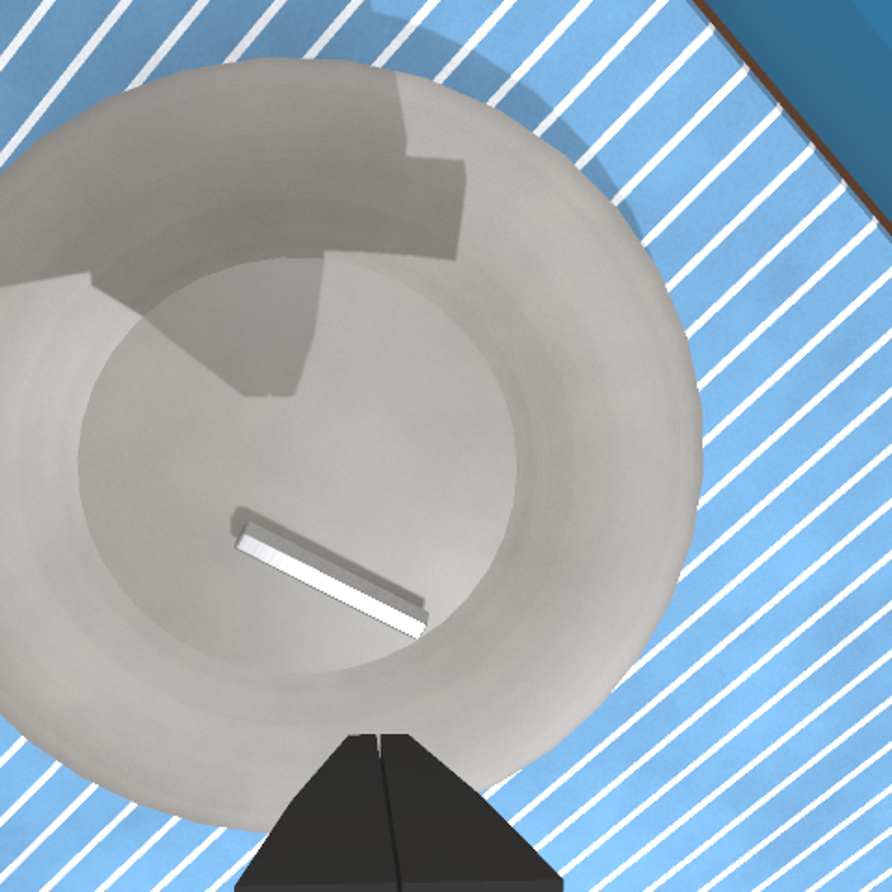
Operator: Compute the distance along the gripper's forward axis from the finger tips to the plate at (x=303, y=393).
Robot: 3.4 inches
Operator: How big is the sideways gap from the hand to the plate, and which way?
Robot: 0.6 inches left
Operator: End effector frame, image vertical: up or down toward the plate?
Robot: up
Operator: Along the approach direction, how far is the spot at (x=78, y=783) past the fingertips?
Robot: 3.7 inches
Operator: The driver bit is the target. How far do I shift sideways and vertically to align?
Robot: 0.3 inches left; 0.2 inches up
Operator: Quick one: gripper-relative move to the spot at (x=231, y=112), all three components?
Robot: 1.2 inches left; 4.9 inches up; 2.8 inches forward
